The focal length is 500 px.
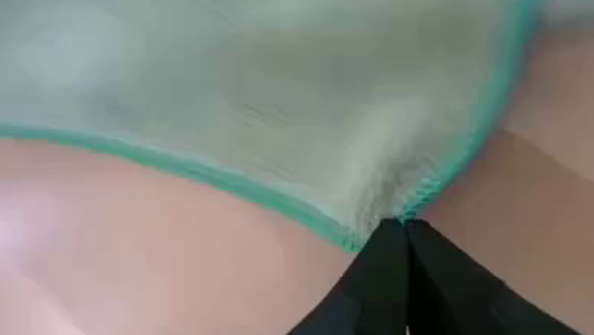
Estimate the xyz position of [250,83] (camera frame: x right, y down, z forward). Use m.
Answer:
(-0.013, -0.025, 0.152)

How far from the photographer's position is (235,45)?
15.2cm

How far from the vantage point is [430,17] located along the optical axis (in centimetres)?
12.1

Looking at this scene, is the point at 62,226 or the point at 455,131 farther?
the point at 62,226

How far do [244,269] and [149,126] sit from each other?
56 mm

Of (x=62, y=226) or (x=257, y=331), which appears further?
(x=62, y=226)

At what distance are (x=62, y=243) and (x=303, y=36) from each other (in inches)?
4.93

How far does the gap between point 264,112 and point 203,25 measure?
0.110 ft

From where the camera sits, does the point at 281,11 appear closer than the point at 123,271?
Yes

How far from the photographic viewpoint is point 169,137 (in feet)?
0.55

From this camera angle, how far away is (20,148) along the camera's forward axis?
20.5 centimetres

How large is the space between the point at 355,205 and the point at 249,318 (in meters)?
0.05

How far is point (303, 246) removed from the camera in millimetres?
148

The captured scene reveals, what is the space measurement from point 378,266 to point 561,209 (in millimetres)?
57

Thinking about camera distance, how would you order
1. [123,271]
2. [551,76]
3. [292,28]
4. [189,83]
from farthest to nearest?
[123,271] → [189,83] → [292,28] → [551,76]

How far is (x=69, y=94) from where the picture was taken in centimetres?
18.7

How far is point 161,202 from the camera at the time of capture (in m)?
0.17

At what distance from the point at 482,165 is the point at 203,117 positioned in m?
0.09

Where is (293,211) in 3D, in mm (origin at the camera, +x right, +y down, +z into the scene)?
(0, 13, 148)

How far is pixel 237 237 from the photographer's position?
0.16 m

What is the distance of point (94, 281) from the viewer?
19.4 centimetres

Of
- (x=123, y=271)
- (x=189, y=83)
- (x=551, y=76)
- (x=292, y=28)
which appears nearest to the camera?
(x=551, y=76)

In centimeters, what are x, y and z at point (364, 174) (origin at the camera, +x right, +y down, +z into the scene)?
(1.9, 0.2, 13.5)
